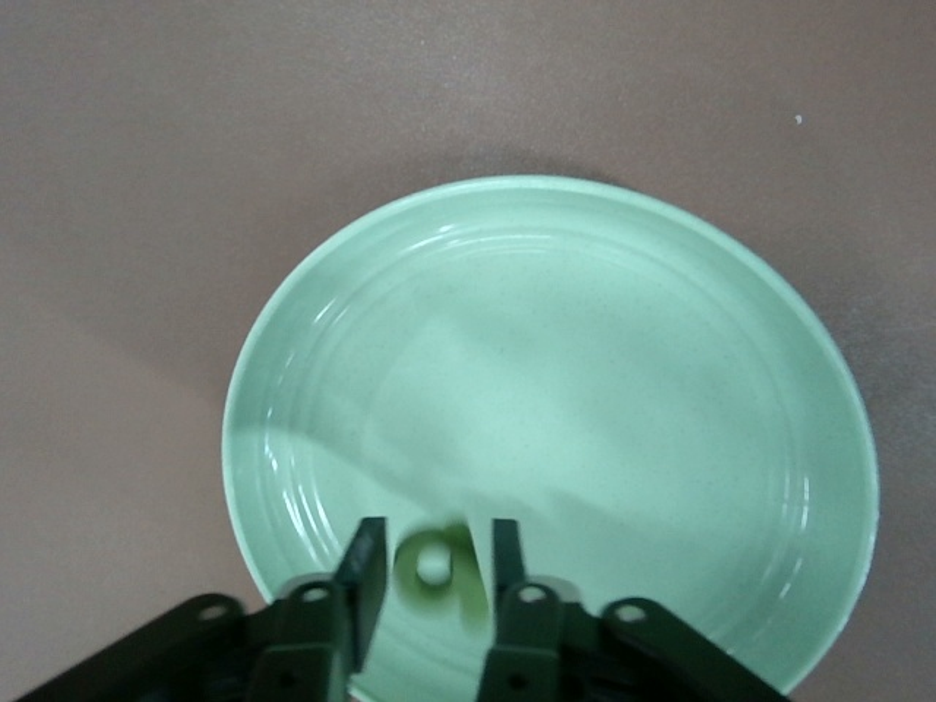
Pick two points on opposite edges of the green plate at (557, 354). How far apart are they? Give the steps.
Real size ≈ 19.2 cm
Edges: (223, 448), (867, 425)
Size in the image = √((867 − 223)² + (448 − 425)²) = 644 px
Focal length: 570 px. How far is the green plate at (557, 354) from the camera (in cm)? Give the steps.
Depth = focal length × real size / size in the image = 570 × 19.2 / 644 = 17.0 cm
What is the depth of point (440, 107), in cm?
17.3
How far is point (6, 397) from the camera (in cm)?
23.4
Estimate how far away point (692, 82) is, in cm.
15.9
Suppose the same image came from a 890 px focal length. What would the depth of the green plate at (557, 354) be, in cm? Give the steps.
Depth = focal length × real size / size in the image = 890 × 19.2 / 644 = 26.5 cm
